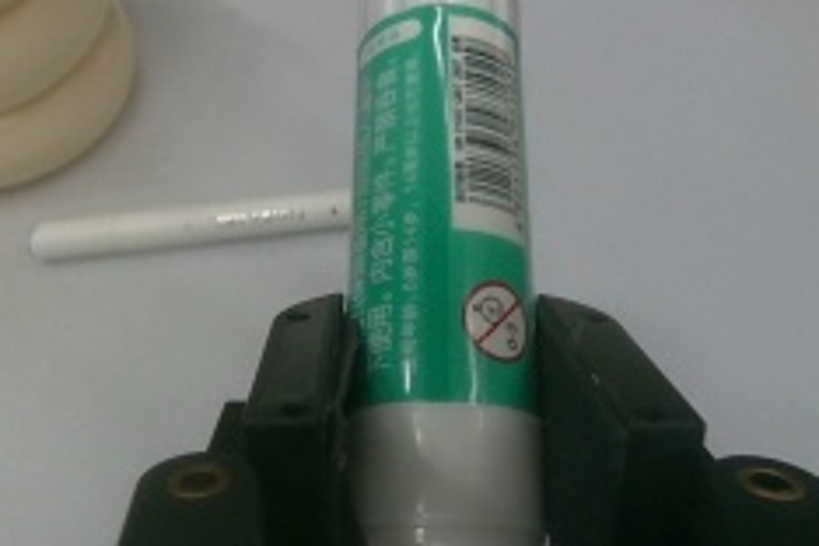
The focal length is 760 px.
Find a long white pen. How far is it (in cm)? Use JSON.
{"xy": [92, 236], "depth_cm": 23.9}
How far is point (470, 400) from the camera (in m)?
0.091
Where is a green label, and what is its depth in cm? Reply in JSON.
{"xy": [439, 267], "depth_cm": 9.6}
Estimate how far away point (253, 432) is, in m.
0.076
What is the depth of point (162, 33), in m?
0.293
